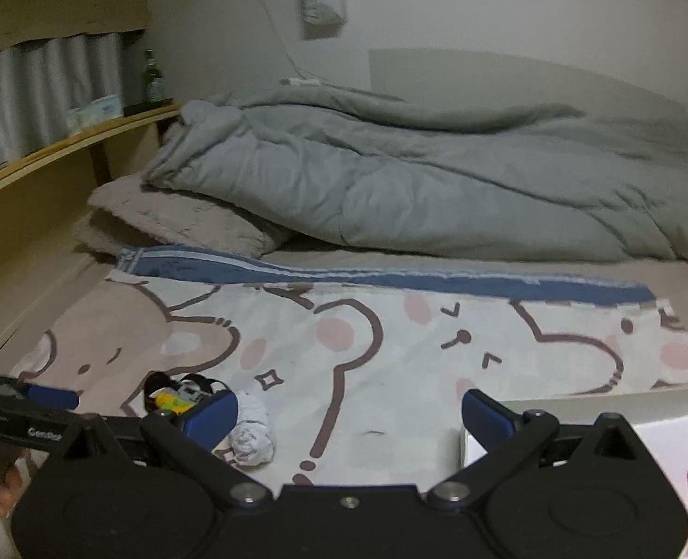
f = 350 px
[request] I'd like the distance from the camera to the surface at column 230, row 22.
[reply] Approximately 92.2 centimetres
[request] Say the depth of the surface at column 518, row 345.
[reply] Approximately 36.1 centimetres
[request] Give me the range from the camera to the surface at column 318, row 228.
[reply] Approximately 62.0 centimetres
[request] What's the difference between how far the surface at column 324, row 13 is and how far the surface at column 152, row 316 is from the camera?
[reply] Approximately 33.1 centimetres
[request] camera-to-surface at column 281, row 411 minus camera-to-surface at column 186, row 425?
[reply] Approximately 24.4 centimetres
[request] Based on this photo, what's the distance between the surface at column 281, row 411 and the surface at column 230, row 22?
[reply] Approximately 124.3 centimetres
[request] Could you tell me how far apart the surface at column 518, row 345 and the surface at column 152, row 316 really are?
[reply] Approximately 51.3 centimetres
